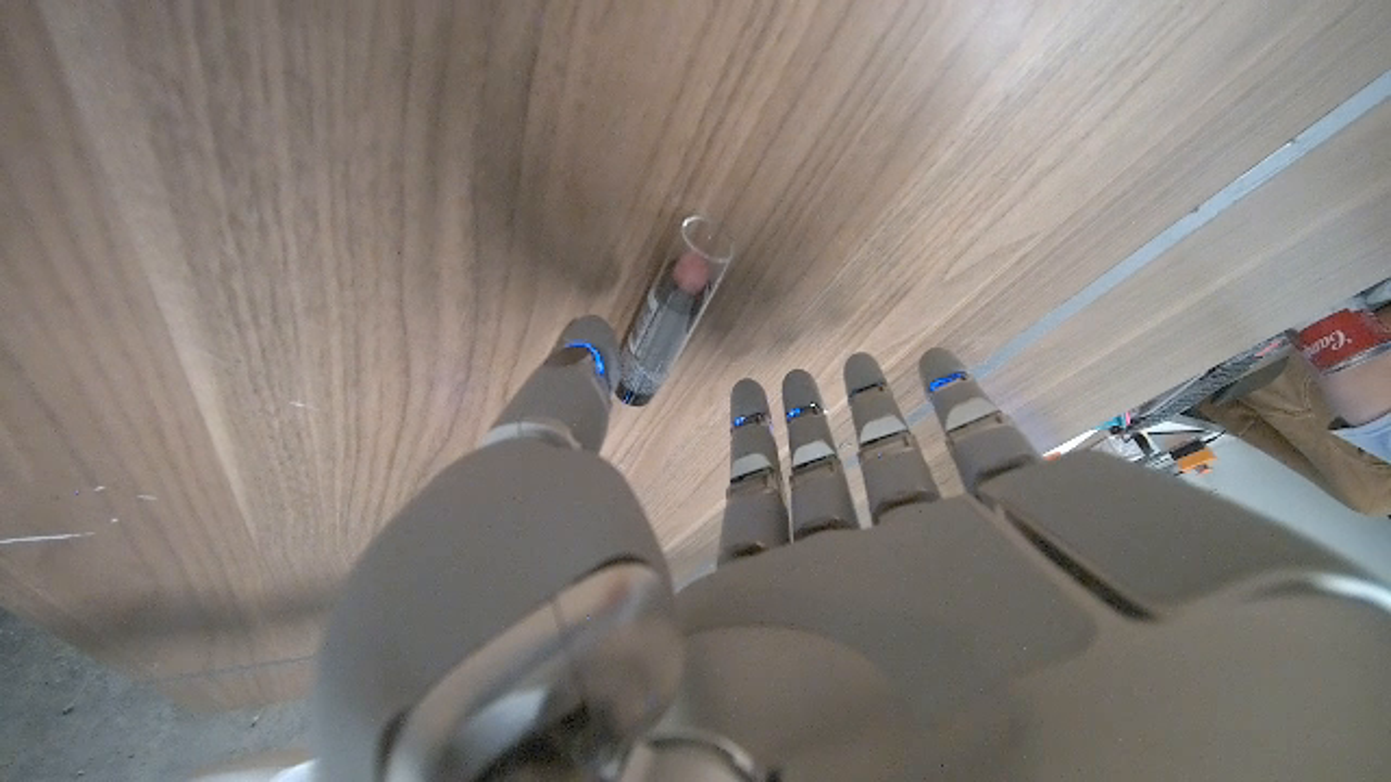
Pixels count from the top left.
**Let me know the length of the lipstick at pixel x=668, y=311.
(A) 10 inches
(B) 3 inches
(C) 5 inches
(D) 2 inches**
B

